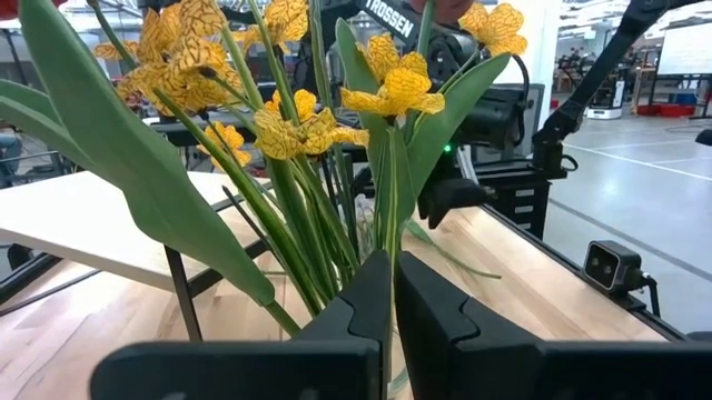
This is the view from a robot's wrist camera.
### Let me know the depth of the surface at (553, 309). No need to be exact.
approx. 392 mm

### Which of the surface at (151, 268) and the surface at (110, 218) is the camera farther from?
the surface at (110, 218)

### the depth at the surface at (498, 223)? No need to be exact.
approx. 628 mm

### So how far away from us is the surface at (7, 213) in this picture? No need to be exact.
approx. 348 mm

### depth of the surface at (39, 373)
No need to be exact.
approx. 345 mm

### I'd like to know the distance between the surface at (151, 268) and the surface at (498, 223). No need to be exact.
approx. 549 mm

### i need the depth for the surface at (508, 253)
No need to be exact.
approx. 524 mm

